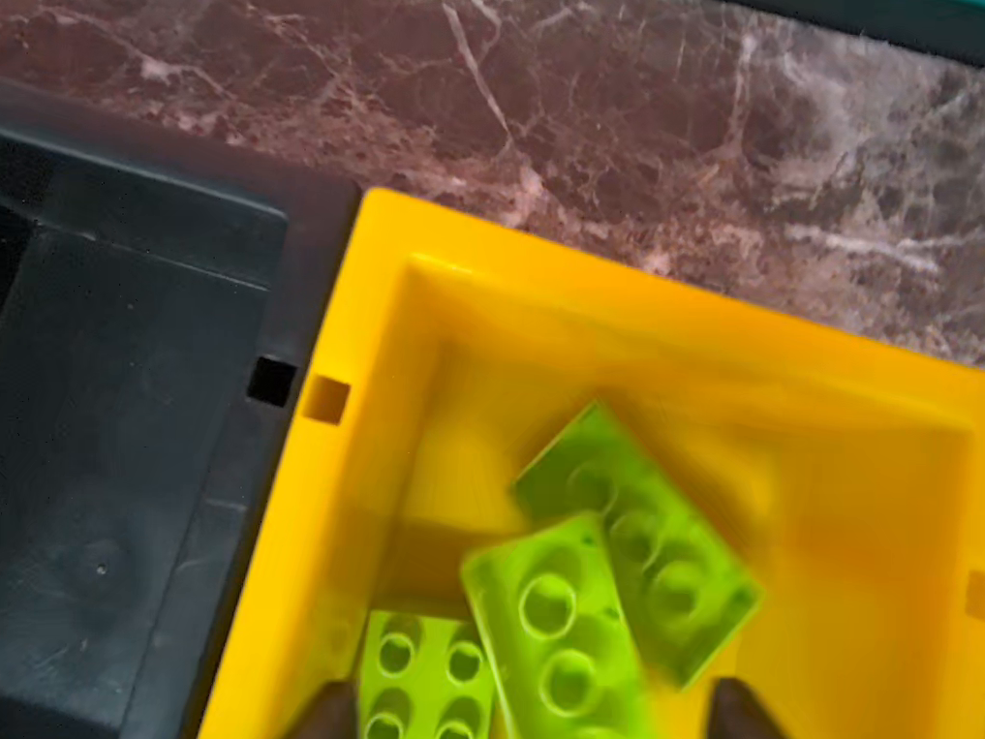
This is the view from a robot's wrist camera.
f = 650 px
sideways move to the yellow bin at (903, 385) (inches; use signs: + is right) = 2.6
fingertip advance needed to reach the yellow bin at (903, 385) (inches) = 1.3
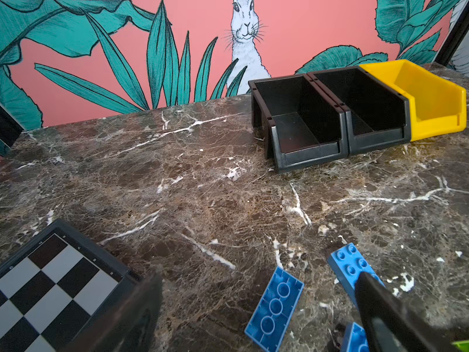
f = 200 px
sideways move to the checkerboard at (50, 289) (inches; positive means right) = -7.7
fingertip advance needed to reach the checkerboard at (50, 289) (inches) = 2.4
